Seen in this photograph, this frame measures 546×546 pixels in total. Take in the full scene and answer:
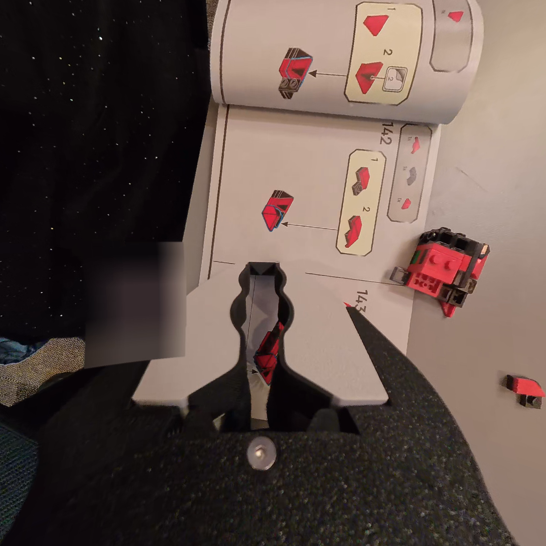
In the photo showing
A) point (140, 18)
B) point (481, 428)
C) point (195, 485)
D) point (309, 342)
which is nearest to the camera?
point (195, 485)

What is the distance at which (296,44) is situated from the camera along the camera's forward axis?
12.5 centimetres

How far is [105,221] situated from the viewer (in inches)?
7.11

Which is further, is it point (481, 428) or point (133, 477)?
point (481, 428)

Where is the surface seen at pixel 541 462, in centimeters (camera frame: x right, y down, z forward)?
(15.1, 10.7, 14.0)

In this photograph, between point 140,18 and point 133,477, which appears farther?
point 140,18

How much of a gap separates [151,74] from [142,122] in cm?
3.8

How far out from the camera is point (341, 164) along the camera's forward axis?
14.8cm

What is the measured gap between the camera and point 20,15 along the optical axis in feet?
0.46

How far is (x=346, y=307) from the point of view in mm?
96

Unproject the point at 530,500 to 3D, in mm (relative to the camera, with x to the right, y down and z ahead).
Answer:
(145, 128, 139)

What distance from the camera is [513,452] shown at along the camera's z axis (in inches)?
5.53

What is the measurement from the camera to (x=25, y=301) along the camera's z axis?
180 millimetres

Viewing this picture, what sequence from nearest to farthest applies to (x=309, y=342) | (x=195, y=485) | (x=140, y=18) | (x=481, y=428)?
1. (x=195, y=485)
2. (x=309, y=342)
3. (x=481, y=428)
4. (x=140, y=18)

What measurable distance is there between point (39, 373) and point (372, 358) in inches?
48.17

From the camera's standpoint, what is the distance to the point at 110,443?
2.06 inches

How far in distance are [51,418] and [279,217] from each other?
26.7cm

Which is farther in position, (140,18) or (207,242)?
(140,18)

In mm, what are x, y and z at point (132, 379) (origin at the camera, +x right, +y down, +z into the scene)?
(-38, 29, 66)

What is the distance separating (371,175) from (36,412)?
335 mm

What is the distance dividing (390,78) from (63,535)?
0.18 meters

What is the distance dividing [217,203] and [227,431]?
0.445ft

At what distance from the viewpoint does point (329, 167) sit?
148 millimetres
